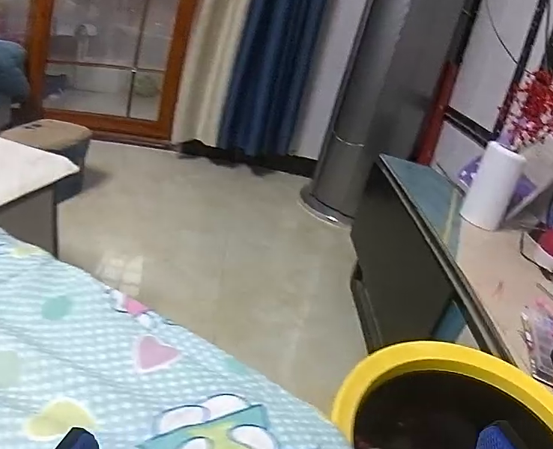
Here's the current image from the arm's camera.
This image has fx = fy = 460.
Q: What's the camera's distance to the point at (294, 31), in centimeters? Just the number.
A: 188.5
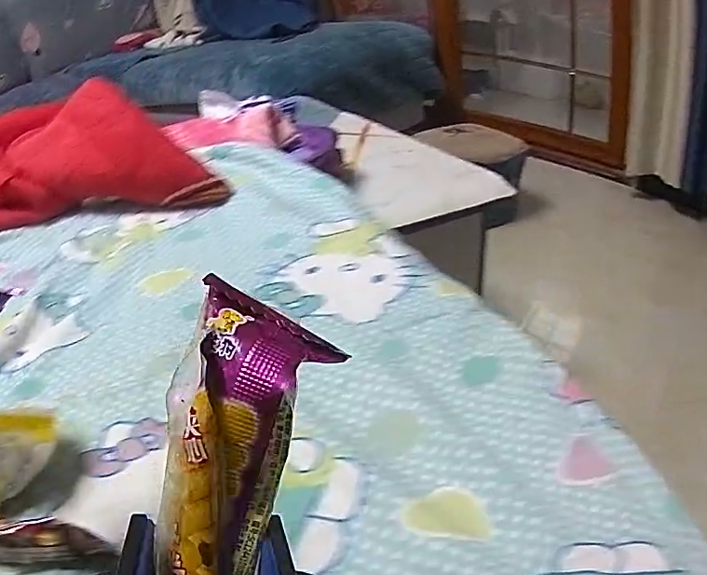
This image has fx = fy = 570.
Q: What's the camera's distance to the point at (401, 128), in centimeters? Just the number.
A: 219.5
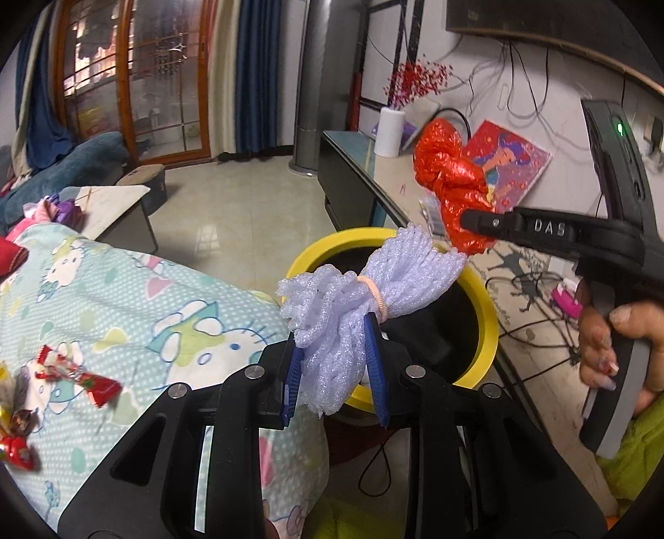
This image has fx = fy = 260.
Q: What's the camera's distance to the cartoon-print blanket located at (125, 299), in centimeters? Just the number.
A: 18.4
